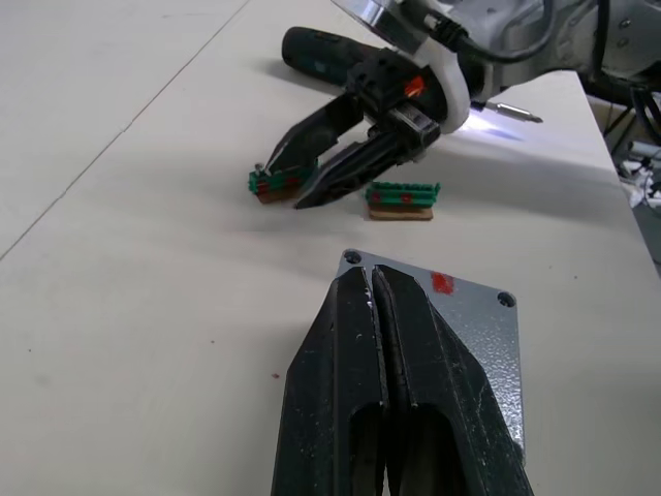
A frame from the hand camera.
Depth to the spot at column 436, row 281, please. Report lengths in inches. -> That's 6.4 inches.
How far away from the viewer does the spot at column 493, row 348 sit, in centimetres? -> The camera is 14.5 centimetres from the spot at column 493, row 348.
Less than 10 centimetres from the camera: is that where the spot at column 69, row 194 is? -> no
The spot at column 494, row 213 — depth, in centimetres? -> That's 27.2 centimetres.
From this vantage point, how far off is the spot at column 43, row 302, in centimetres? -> Maybe 18.6 centimetres.
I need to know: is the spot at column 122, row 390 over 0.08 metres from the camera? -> yes
